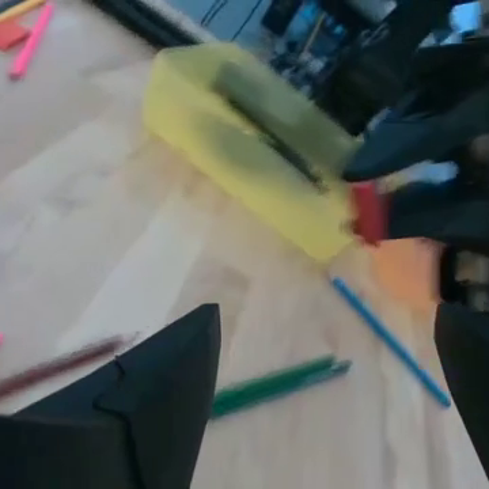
[request] If someone said the small red eraser at column 6, row 34 is to the right of the thin red eraser at column 371, row 216 in this photo, would they be right?
[reply] no
[request] To blur out the thin red eraser at column 371, row 216 for privacy, which half of the image can stay sharp, left or right?
[reply] left
[request] Of the two sideways gaps around the small red eraser at column 6, row 34, is the gap to the left border the larger one?
[reply] no
[request] To focus on the small red eraser at column 6, row 34 instead of the thin red eraser at column 371, row 216, should a photographer set the lens nearer or farther?
[reply] farther
[request] In a camera frame with z pointing forward, is the z-offset from the thin red eraser at column 371, row 216 to the small red eraser at column 6, row 34 negative or positive?
[reply] positive
